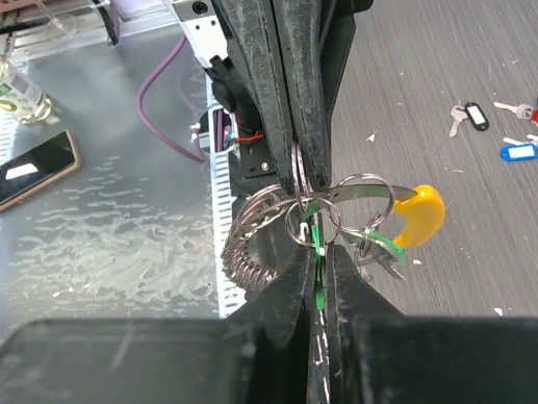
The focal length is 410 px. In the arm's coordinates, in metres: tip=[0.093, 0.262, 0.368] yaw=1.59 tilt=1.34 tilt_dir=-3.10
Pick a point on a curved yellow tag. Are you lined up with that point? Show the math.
Curved yellow tag: pixel (424, 210)
Where the gripper would land if lowered straight down: (361, 357)
Gap right in the image ≈ 0.038 m
Gap up in the image ≈ 0.015 m
Image right, in the arm's axes = (cos(yaw), sin(yaw)) = (cos(1.59), sin(1.59)) = (-0.019, 1.000)
Image up, in the arm's axes = (-sin(yaw), cos(yaw)) = (-1.000, -0.019)
Move = gap right * image right + gap up * image up = 0.038 * (-0.019, 1.000) + 0.015 * (-1.000, -0.019) = (-0.016, 0.038) m
Goal = tip + move = (0.093, 0.262) + (-0.016, 0.038) = (0.077, 0.300) m
Length of the move = sqrt((-0.016)^2 + 0.038^2) = 0.041 m
Lined up (within 0.02 m)? 0.041 >= 0.02, so no
